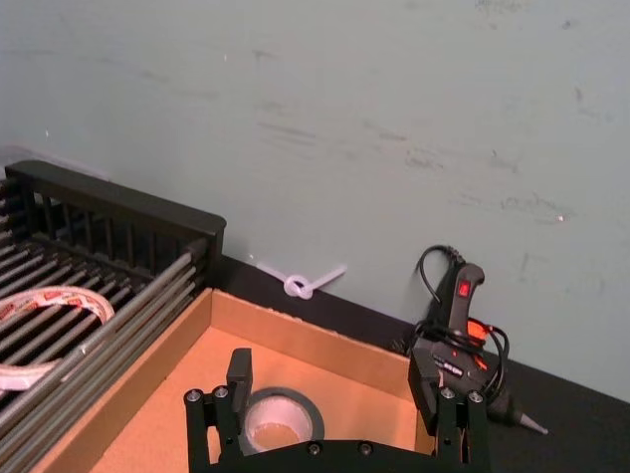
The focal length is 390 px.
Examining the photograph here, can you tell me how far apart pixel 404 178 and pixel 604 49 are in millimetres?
159

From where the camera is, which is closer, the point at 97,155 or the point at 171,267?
the point at 171,267

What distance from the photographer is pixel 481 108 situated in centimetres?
29.8

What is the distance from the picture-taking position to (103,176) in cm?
46.7

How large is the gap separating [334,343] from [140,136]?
302mm

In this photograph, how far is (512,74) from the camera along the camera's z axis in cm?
28.2

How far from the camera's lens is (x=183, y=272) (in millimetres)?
306

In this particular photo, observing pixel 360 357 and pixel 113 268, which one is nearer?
pixel 360 357

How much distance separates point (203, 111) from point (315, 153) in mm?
120

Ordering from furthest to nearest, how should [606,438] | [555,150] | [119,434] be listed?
[606,438] > [555,150] > [119,434]

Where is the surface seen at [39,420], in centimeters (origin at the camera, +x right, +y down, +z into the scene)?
(-13.8, 9.2, 19.3)

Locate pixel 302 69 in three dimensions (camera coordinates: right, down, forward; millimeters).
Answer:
(-11, -142, 334)

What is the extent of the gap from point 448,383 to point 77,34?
0.48 m

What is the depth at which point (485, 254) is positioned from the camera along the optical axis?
344 mm

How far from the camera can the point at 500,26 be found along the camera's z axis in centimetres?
27.3

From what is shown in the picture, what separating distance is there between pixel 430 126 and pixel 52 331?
0.34 meters

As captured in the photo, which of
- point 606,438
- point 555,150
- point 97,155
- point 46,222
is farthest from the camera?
point 97,155

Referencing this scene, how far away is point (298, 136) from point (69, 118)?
28.6 centimetres

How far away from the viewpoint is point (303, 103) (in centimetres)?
34.6

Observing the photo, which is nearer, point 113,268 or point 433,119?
point 433,119

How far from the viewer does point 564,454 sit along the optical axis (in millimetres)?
297

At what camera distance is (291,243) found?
1.354 ft

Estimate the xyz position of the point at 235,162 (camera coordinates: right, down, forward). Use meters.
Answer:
(-0.080, -0.074, 0.396)
